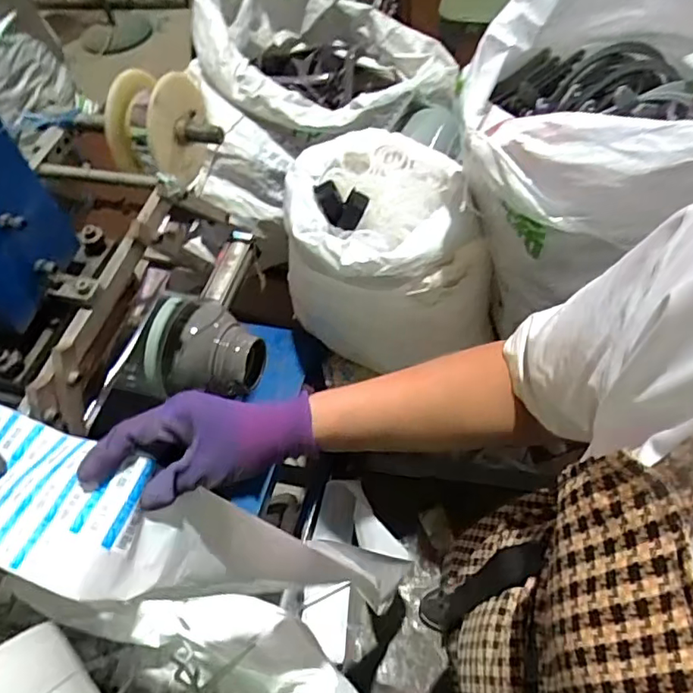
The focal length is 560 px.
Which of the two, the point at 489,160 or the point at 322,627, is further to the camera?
the point at 322,627

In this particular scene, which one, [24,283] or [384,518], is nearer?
[24,283]

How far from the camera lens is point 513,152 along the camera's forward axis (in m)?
0.649

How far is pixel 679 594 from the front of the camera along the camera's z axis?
0.739ft

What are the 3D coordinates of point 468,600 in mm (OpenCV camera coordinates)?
(111, 230, 509)

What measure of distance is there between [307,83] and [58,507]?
4.310 feet

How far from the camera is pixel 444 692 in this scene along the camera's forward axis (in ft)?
4.110

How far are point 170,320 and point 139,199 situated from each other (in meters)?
0.187

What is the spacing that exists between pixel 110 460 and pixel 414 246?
1.828ft

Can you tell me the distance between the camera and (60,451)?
1.543 ft

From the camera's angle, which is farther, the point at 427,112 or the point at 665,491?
the point at 427,112

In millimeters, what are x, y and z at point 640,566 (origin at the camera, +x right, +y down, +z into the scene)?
(127, 95, 244)

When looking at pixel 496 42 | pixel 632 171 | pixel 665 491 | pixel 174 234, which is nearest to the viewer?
pixel 665 491

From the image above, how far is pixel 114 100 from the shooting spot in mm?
680

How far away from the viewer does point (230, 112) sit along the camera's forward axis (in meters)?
1.342

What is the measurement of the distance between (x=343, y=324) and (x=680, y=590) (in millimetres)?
770

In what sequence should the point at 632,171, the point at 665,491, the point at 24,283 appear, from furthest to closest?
the point at 632,171 → the point at 24,283 → the point at 665,491

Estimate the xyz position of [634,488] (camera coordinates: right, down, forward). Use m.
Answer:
(0.130, 0.064, 0.254)

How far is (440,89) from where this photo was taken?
4.339ft

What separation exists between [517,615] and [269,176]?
110.5 cm

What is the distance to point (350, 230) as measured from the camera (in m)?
0.907

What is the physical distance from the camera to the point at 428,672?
1266 mm

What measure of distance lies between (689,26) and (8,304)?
35.59 inches
